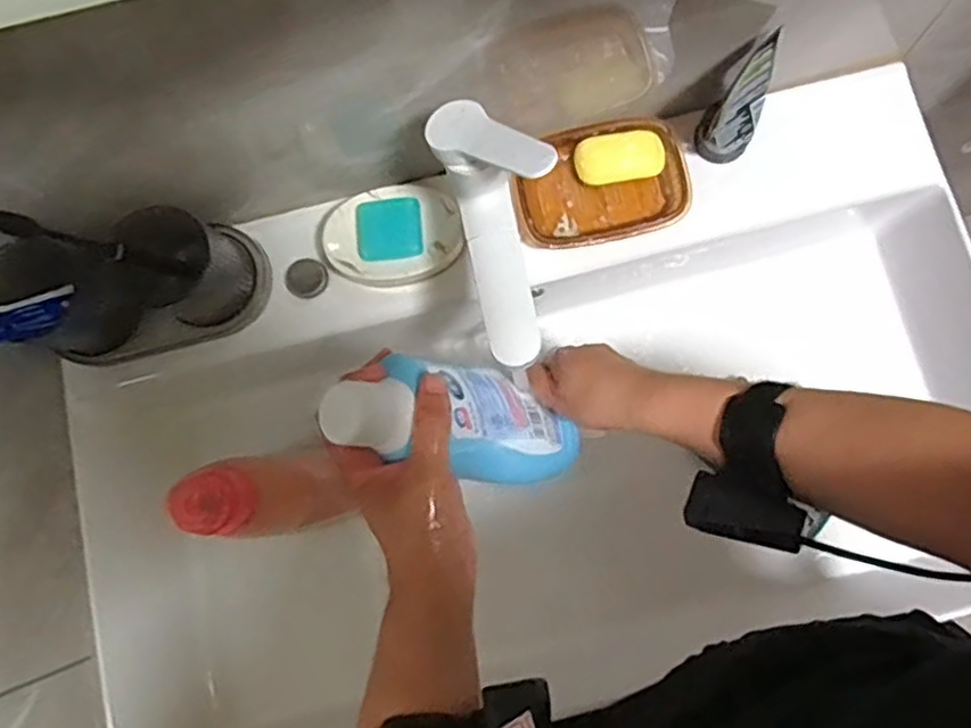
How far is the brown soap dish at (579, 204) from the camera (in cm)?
63.7
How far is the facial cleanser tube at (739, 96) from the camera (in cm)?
60.0
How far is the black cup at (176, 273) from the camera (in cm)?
60.2
